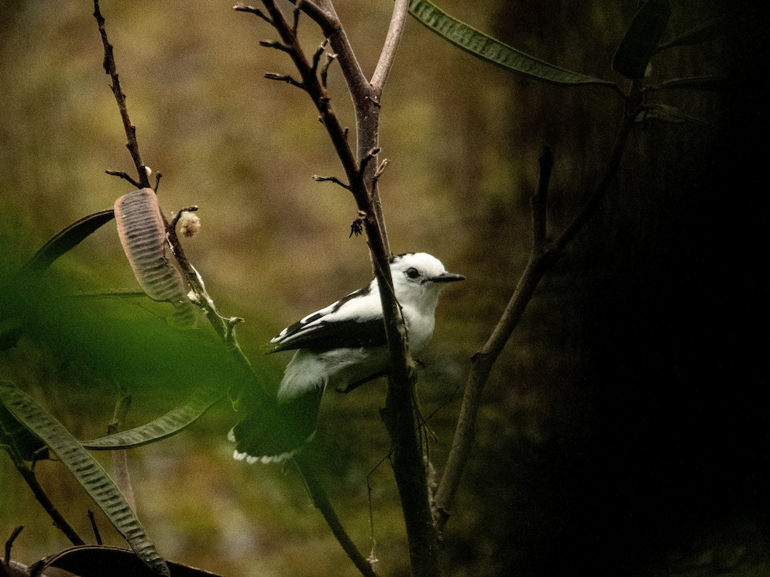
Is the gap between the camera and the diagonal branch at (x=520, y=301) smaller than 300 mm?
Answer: No.
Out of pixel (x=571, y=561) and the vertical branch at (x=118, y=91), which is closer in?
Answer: Pixel (x=571, y=561).
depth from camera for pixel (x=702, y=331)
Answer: Around 46.0 cm.
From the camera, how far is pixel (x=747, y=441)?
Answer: Around 45.6 cm.
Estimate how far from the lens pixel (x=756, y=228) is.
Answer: Around 45.8 cm.
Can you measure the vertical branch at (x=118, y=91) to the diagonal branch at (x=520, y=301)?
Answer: Around 18.5 cm.
